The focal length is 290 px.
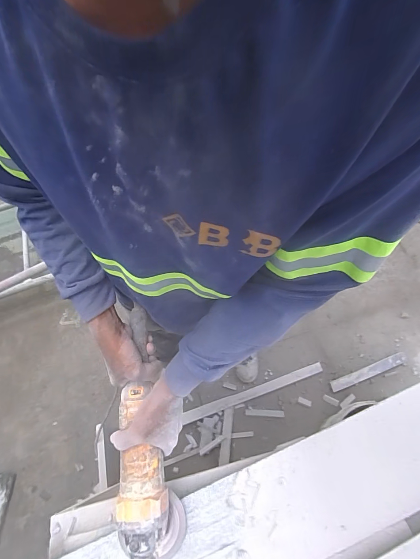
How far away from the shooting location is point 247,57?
140 millimetres

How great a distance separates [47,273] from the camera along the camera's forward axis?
4.987 feet

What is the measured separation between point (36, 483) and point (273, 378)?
1.10 meters

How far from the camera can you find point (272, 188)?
7.48 inches

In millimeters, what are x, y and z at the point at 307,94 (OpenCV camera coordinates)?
(49, -93, 148)

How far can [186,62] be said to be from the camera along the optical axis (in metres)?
0.15

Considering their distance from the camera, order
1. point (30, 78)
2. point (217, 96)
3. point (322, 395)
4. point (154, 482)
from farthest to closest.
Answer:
1. point (322, 395)
2. point (154, 482)
3. point (30, 78)
4. point (217, 96)

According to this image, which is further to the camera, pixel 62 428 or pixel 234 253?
pixel 62 428

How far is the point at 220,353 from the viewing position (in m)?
0.39

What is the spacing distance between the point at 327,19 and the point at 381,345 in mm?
1455

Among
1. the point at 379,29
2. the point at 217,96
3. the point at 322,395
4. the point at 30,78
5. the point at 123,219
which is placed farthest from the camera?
the point at 322,395

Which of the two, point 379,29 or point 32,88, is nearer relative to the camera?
point 379,29

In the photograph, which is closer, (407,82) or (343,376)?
(407,82)

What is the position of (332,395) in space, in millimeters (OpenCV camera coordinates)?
(520, 496, 1246)

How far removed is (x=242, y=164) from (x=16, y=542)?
1.75 metres

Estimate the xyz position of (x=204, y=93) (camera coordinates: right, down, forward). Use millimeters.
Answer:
(-3, -98, 154)

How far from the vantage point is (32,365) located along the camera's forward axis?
1.42 m

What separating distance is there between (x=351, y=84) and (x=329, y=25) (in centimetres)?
2.6

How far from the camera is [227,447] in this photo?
1193 mm

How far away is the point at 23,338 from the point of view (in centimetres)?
151.6

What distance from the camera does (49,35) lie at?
15.2 centimetres

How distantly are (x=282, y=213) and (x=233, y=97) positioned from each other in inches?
3.31

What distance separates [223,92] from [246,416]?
1295mm
